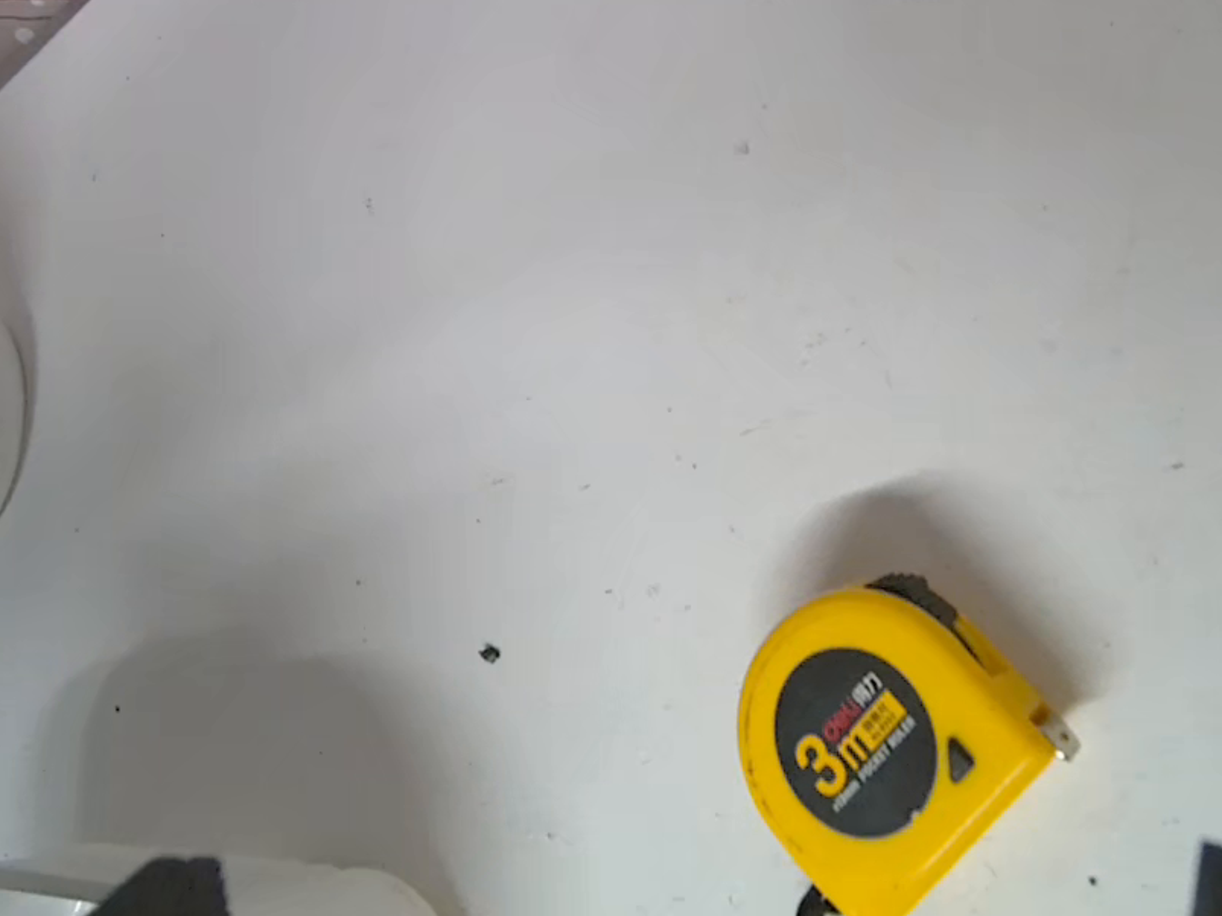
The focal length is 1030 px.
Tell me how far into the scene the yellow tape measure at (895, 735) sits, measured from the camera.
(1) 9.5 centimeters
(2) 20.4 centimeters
(2)
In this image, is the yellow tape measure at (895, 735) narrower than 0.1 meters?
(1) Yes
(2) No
(1)
